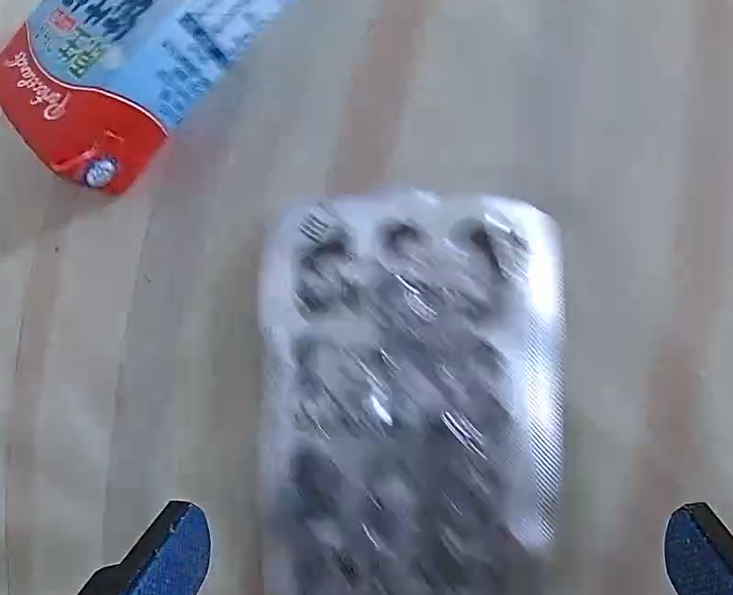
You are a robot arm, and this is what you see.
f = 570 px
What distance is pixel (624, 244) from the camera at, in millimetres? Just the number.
149
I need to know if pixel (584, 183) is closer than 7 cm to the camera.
No.
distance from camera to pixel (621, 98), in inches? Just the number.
6.0
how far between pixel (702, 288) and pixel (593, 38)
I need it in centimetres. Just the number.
8.6
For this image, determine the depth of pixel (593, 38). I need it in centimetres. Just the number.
15.8
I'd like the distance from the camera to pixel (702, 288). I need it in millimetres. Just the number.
142
